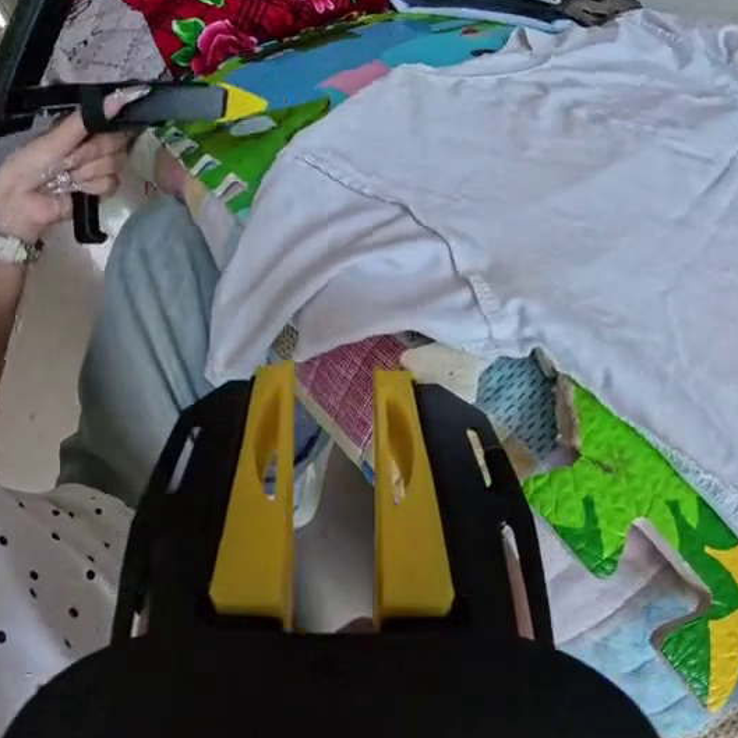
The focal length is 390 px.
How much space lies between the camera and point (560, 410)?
0.520 feet

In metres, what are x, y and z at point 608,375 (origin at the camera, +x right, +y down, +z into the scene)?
(0.103, 0.003, 0.152)

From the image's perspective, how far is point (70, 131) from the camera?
187 millimetres

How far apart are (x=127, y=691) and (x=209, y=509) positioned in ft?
0.124

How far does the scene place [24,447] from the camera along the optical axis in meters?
0.987

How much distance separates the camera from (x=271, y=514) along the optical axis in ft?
0.234

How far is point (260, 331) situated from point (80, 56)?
29.08 inches

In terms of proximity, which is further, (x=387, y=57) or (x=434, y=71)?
(x=387, y=57)

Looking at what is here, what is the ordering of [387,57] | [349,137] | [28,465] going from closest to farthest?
[349,137]
[387,57]
[28,465]

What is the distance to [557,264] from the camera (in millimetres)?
191

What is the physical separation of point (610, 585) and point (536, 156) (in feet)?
0.890

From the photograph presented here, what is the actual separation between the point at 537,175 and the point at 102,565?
422 mm

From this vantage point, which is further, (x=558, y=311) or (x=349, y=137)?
(x=349, y=137)

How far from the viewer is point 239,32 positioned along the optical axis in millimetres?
516

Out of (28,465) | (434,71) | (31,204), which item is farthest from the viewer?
(28,465)

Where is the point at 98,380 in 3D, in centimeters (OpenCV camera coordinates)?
(-29.3, 1.2, 36.3)

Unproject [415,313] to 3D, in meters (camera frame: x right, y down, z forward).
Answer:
(0.023, -0.027, 0.191)

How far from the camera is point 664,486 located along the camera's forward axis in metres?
0.126

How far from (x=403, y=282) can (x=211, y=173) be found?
0.280 m

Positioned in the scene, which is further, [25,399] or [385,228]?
[25,399]

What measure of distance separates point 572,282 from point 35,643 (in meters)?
0.360

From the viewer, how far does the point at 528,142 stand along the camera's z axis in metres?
0.265

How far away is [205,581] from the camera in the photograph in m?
0.058
